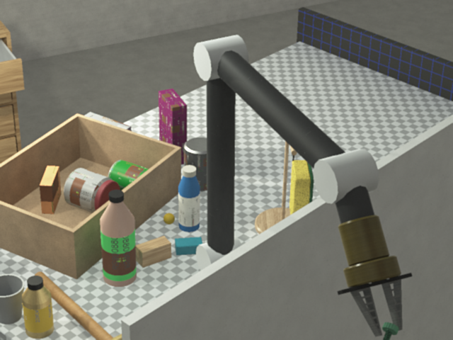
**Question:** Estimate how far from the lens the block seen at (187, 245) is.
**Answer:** 7 ft

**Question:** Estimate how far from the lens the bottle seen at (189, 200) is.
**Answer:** 8 ft

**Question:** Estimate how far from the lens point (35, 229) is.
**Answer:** 7 ft

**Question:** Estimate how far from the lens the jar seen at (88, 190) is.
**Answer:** 8 ft

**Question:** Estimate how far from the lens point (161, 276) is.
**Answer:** 7 ft

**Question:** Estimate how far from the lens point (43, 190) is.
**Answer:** 8 ft

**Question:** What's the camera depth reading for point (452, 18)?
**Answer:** 18 ft

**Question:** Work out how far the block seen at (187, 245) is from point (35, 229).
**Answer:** 1 ft

